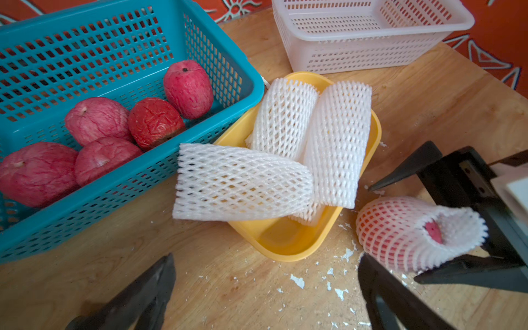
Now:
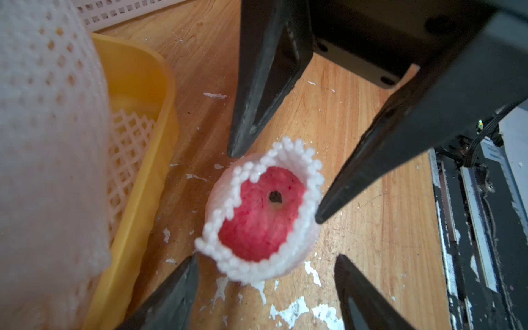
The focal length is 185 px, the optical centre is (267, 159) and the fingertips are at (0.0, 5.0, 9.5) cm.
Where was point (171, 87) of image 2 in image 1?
[379, 135]
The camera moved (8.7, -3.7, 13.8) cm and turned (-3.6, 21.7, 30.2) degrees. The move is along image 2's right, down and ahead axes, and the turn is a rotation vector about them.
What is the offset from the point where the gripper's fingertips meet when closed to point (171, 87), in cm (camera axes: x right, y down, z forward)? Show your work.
Same point in image 1: (379, 135)
Lens distortion: small
Without the rotation = (379, 135) rotated by (3.6, -21.7, -30.2) degrees = (276, 96)
Shift in x = 276 - 171 = 105 px
Pixels from centre = 276 - 267 = 9 px
Depth = (focal length × move right - pixels from centre × move ahead) / shift = (185 × 8.7 - 9 × 13.8) / 105 = (1609.5 - 124.2) / 105 = 1485.3 / 105 = 14.1 cm
Right of the camera ≈ -7.2 cm
Down from the camera ≈ -5.2 cm
From the fingertips = (right, down, depth) - fingertips = (-7.2, -5.2, 14.1) - (0.0, 5.0, 9.5) = (-7.2, -10.2, 4.6) cm
Would closing now pinch that exact spot? no
